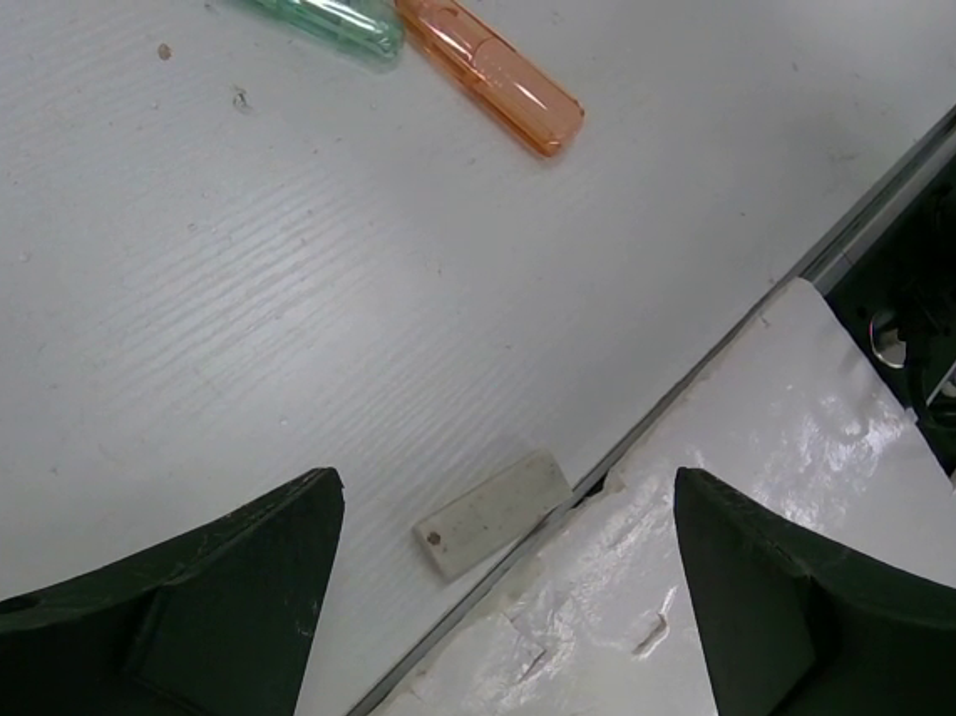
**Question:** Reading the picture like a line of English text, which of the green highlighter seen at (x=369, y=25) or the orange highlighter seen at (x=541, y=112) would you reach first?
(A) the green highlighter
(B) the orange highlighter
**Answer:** A

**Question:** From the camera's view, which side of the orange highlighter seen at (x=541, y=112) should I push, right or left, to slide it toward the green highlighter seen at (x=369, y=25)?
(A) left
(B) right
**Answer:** B

